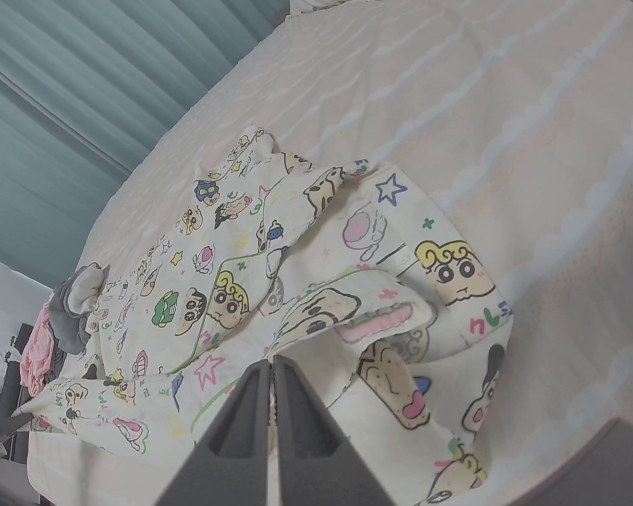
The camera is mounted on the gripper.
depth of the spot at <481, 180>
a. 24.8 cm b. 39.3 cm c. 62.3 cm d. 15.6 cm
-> d
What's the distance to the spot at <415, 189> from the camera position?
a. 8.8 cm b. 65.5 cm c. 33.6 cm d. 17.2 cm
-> d
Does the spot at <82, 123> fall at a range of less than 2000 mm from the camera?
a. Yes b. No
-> a
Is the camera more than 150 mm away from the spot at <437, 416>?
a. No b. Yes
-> a
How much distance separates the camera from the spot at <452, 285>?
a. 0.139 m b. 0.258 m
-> a
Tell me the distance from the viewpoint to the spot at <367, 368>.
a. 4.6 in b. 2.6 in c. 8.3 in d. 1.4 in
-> a
